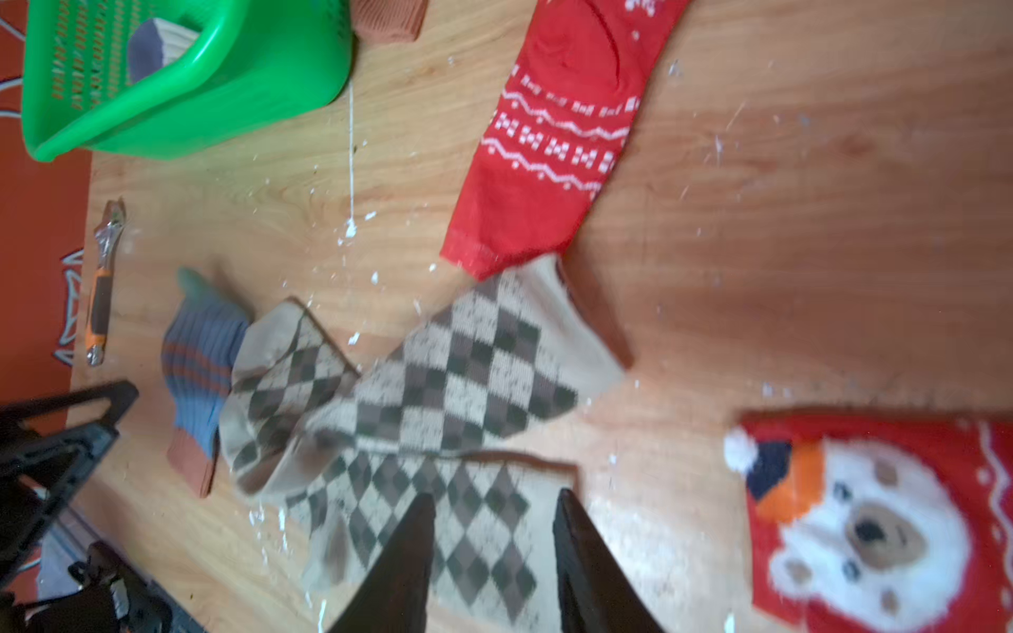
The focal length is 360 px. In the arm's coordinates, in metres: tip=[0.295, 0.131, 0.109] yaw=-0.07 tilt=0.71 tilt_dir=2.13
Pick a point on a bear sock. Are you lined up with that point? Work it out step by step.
Bear sock: at (876, 520)
Where the gripper would land if lowered straight down: (585, 433)
Gap right in the image ≈ 0.104 m
Gap up in the image ≈ -0.015 m
Image right, in the arm's axes = (cos(yaw), sin(yaw)) = (cos(-0.07), sin(-0.07)) = (0.998, -0.070)
Image up, in the arm's axes = (-sin(yaw), cos(yaw)) = (0.070, 0.998)
Move = gap right * image right + gap up * image up = 0.104 * (0.998, -0.070) + (-0.015) * (0.070, 0.998) = (0.103, -0.022) m
Target = tip + move = (0.295, 0.131) + (0.103, -0.022) = (0.398, 0.109) m
Length of the move = sqrt(0.103^2 + (-0.022)^2) = 0.105 m
Lined up (within 0.02 m)? 0.105 >= 0.02, so no
